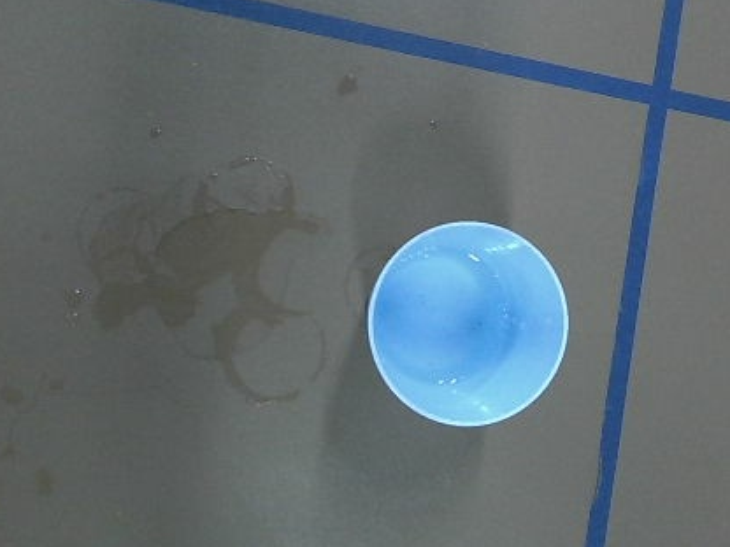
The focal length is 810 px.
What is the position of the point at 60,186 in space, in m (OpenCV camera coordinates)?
(-0.135, -0.039, 0.366)

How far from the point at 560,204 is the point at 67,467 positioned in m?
0.259

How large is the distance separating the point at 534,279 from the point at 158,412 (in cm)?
17.8

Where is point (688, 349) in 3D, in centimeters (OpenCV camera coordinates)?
(16.4, 3.9, 40.5)

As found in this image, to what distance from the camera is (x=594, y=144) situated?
15.64 inches

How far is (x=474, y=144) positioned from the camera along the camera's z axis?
0.390 meters

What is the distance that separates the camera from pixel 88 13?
36.6cm

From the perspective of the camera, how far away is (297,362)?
1.247 ft

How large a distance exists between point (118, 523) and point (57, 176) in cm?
15.7

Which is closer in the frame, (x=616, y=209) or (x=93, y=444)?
(x=93, y=444)

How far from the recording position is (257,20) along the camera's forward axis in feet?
1.231

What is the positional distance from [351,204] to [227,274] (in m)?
0.066

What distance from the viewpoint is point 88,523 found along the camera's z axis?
0.369 metres

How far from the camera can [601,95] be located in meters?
0.397

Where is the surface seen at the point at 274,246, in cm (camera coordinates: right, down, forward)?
(-4.2, -1.3, 37.8)

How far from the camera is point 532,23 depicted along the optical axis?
0.392 m

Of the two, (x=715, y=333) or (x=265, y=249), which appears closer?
(x=265, y=249)

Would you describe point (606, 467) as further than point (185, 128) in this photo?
Yes

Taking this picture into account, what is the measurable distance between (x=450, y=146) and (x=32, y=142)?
190 mm

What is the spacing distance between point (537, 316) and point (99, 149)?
0.680ft

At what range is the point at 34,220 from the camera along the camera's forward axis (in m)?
0.365
